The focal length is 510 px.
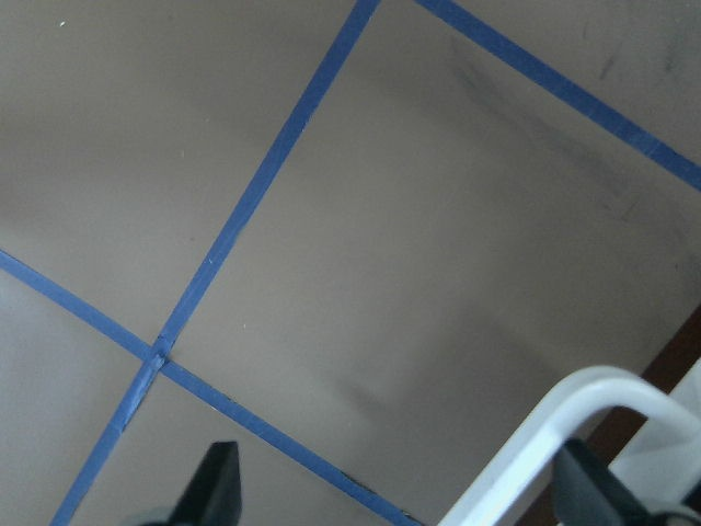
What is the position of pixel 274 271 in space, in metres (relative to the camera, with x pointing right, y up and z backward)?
(-0.045, -0.006, -0.279)

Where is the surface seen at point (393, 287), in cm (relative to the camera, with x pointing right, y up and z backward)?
(2.0, -1.5, -27.6)

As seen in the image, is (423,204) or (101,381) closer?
(423,204)

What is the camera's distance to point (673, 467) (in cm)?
16.6

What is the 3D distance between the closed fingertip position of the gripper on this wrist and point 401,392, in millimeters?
125

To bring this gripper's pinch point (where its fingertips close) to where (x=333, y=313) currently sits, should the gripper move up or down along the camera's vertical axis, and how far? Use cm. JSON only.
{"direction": "up", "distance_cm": 3.0}

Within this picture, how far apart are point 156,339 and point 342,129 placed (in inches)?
6.23

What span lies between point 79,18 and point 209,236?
135 millimetres

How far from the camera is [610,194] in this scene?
0.261 metres

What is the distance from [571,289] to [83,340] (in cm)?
27.5

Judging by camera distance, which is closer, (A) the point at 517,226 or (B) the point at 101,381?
(A) the point at 517,226

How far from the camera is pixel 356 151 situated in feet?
0.878

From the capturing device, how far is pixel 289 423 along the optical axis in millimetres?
290

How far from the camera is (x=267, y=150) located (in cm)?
27.1

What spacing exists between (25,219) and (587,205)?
309mm

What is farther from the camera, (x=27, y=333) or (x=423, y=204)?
(x=27, y=333)

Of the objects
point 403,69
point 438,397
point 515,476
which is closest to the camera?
point 515,476

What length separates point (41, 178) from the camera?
28.2 cm

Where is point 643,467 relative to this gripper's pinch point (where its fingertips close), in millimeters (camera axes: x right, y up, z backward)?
(88, -11, -14)

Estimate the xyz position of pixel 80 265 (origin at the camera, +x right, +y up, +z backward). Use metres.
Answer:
(-0.157, -0.003, -0.288)

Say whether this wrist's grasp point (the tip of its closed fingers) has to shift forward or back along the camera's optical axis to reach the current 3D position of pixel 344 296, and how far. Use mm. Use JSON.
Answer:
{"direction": "forward", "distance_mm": 119}

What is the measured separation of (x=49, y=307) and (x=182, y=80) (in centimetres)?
15.1

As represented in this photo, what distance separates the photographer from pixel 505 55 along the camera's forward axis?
10.06 inches

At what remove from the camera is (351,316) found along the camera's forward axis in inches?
11.00

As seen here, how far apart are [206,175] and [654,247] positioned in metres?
0.240

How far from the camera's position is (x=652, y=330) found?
0.879 feet

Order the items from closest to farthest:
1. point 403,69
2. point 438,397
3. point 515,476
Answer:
point 515,476
point 403,69
point 438,397
